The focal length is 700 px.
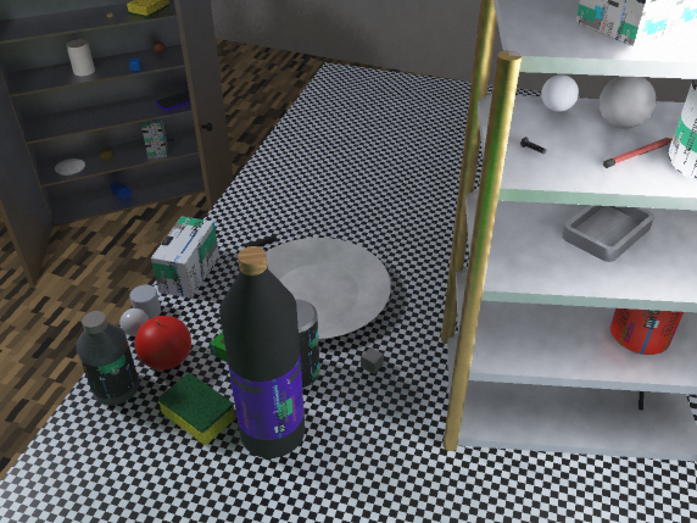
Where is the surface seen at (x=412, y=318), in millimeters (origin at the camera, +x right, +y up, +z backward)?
(102, -92, -1123)

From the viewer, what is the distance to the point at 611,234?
82.8cm

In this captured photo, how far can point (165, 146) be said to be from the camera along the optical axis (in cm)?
248.6

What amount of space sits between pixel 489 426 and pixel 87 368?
546 mm

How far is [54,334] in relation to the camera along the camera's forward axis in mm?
2088

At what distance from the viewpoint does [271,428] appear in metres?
0.887

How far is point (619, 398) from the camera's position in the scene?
0.983 metres

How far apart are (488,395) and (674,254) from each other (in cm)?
32.3

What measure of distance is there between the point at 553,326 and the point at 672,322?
14.1cm

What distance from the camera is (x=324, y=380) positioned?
1027mm

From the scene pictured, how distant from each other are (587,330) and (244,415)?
44.9 centimetres

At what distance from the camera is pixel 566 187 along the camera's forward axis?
0.674m

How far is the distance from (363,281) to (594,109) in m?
0.507

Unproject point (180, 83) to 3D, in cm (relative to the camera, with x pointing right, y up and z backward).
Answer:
(-60.0, 63.7, -252.9)

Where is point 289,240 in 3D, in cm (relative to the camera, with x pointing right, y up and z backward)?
(-10.7, 3.7, -127.6)

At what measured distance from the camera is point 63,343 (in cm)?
206.1

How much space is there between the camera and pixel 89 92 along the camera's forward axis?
7.931 feet
